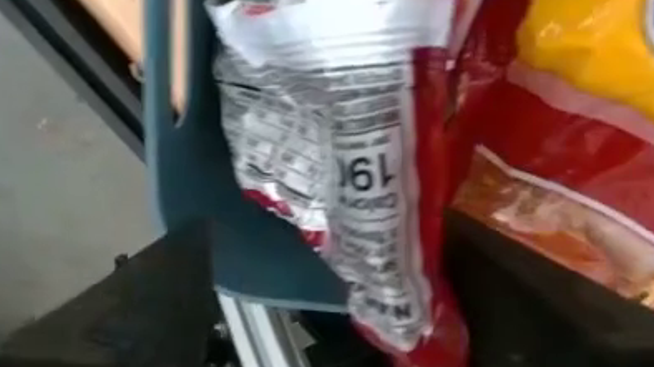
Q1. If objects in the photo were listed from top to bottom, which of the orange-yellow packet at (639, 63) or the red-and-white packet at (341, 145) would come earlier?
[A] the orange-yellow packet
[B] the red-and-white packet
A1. A

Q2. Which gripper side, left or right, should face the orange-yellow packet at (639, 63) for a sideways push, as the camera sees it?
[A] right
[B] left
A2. A

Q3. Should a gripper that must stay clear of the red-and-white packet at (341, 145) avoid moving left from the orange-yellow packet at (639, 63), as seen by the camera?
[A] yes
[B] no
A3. A

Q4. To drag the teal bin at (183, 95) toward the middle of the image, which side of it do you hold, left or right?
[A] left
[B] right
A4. B

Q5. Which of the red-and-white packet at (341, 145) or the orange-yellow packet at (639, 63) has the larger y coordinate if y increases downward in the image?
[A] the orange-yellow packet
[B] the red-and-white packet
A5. B

